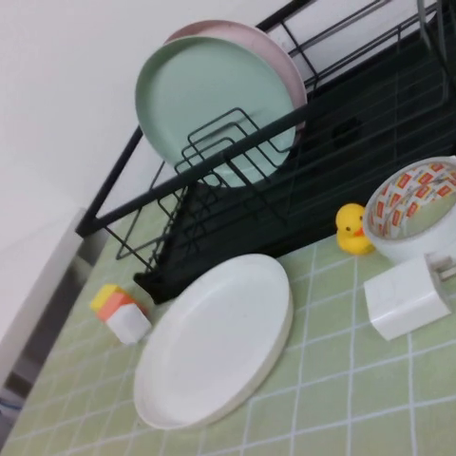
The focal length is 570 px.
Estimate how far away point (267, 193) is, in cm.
64.0
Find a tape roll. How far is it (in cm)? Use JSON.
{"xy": [431, 209], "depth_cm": 48.4}
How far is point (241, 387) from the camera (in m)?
0.472
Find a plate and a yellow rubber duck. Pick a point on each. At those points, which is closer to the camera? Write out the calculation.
Plate: pixel (216, 344), depth: about 54.8 cm
Yellow rubber duck: pixel (353, 241), depth: about 49.7 cm
Comparison: 49.7 < 54.8
Answer: yellow rubber duck
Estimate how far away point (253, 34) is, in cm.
60.1
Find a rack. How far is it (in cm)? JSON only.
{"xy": [406, 102], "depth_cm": 57.2}
